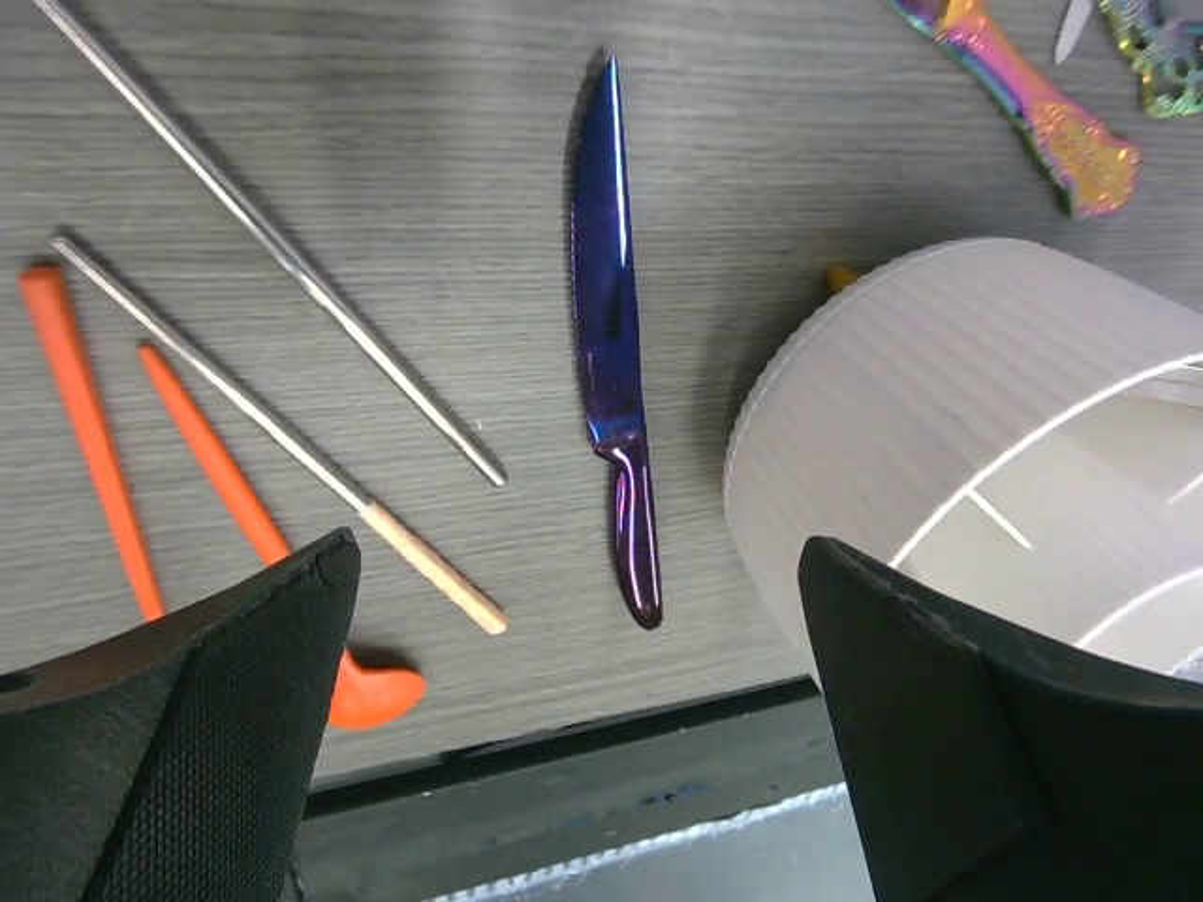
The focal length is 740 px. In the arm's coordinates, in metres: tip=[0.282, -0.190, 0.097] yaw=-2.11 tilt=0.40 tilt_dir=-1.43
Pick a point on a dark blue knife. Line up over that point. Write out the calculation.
Dark blue knife: at (604, 248)
Going straight down, the gripper lands at: (496, 355)
Error right in the image ≈ 0.031 m
Error up in the image ≈ 0.030 m
Image right, in the arm's axes = (cos(yaw), sin(yaw)) = (cos(-2.11), sin(-2.11)) = (-0.513, -0.858)
Image up, in the arm's axes = (-sin(yaw), cos(yaw)) = (0.858, -0.513)
Move = error right × image right + error up × image up = 0.031 × (-0.513, -0.858) + 0.030 × (0.858, -0.513) = (0.010, -0.042) m
New position = tip + move = (0.282, -0.190) + (0.010, -0.042) = (0.292, -0.232) m
Distance to move = √(0.010² + (-0.042)²) = 0.043 m
Lined up before moving (within 0.02 m)? 0.043 ≥ 0.02, so no
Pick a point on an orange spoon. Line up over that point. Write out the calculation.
Orange spoon: at (369, 696)
Going straight down, the gripper lands at: (496, 355)
Error right in the image ≈ -0.059 m
Error up in the image ≈ -0.127 m
Image right, in the arm's axes = (cos(yaw), sin(yaw)) = (cos(-2.11), sin(-2.11)) = (-0.513, -0.858)
Image up, in the arm's axes = (-sin(yaw), cos(yaw)) = (0.858, -0.513)
Move = error right × image right + error up × image up = -0.059 × (-0.513, -0.858) + (-0.127) × (0.858, -0.513) = (-0.079, 0.116) m
New position = tip + move = (0.282, -0.190) + (-0.079, 0.116) = (0.203, -0.074) m
Distance to move = √((-0.079)² + 0.116²) = 0.140 m
Lined up before moving (within 0.02 m)? 0.140 ≥ 0.02, so no
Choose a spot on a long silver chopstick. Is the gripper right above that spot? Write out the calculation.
Long silver chopstick: at (423, 559)
Going straight down, the gripper lands at: (496, 355)
Error right in the image ≈ -0.031 m
Error up in the image ≈ -0.071 m
Image right, in the arm's axes = (cos(yaw), sin(yaw)) = (cos(-2.11), sin(-2.11)) = (-0.513, -0.858)
Image up, in the arm's axes = (-sin(yaw), cos(yaw)) = (0.858, -0.513)
Move = error right × image right + error up × image up = -0.031 × (-0.513, -0.858) + (-0.071) × (0.858, -0.513) = (-0.045, 0.063) m
New position = tip + move = (0.282, -0.190) + (-0.045, 0.063) = (0.237, -0.127) m
Distance to move = √((-0.045)² + 0.063²) = 0.077 m
Lined up (within 0.02 m)? 0.077 ≥ 0.02, so no
